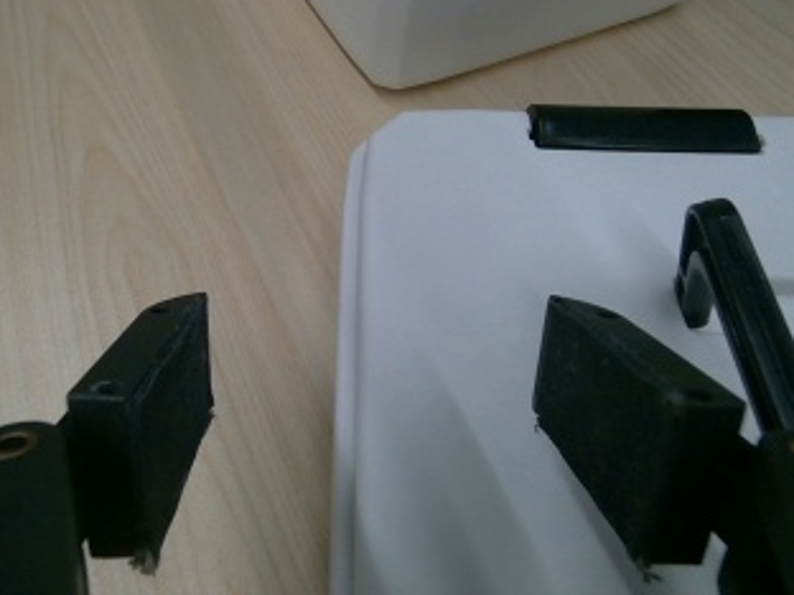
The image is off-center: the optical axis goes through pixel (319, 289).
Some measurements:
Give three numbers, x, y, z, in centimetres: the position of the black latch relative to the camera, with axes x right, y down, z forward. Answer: (9.8, -4.9, 16.8)
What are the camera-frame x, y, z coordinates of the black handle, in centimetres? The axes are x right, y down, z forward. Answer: (6.5, -0.2, 8.7)
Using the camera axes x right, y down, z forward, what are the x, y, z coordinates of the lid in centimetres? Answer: (4.8, -1.4, 15.2)
